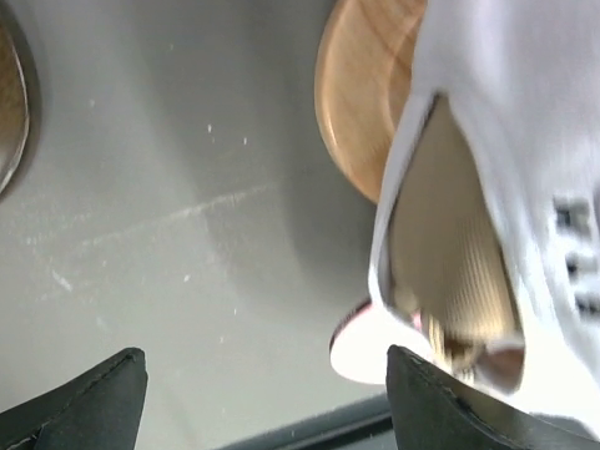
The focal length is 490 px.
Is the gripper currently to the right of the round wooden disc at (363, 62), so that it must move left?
No
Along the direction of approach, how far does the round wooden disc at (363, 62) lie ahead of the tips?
0.180 metres
